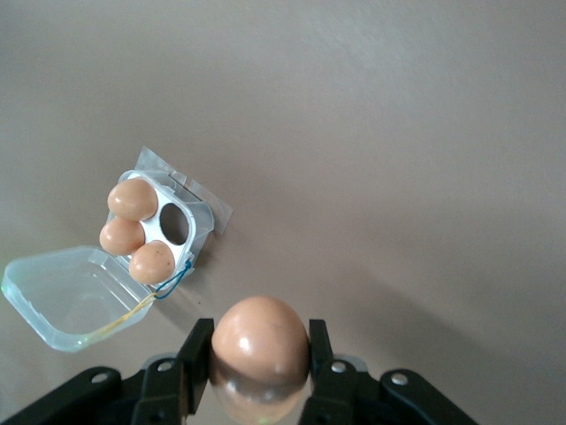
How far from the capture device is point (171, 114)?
34.8 centimetres

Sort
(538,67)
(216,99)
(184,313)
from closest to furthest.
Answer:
(538,67)
(216,99)
(184,313)

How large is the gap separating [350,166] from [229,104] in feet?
0.422

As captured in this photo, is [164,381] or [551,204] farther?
[551,204]

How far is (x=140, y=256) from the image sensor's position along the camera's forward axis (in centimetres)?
32.5

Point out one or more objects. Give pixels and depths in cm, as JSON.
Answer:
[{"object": "egg", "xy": [260, 350], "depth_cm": 13.0}]

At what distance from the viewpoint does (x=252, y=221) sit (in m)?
0.327

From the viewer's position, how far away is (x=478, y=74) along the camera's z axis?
22.9 cm

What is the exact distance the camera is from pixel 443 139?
24.5 cm

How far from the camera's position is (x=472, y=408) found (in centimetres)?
26.8

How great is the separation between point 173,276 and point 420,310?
226mm

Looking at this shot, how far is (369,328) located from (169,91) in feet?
0.973

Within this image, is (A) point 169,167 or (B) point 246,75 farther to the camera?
(A) point 169,167

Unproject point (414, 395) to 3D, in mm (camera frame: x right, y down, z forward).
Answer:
(38, 53, 99)

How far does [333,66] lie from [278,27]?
61mm

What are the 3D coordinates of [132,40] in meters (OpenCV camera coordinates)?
(-0.160, -0.181, 0.355)

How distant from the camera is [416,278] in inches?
10.65

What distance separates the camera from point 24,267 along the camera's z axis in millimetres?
296
